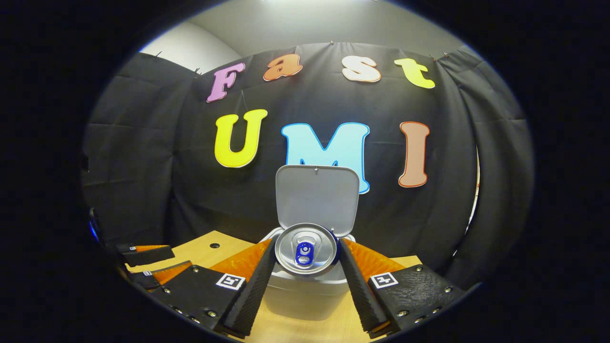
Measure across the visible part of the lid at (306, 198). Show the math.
Actual size ≈ 19.0 cm
Opposite edges: (276, 197), (357, 202)
Size in pixels = sqrt((357 - 276)^2 + (202 - 197)^2) = 81 px
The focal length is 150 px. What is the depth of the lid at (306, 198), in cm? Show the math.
Distance = focal length * actual size / size in pixels = 150 * 19.0 / 81 = 35.2 cm
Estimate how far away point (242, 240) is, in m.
0.696
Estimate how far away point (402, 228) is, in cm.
52.8
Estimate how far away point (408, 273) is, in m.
0.060
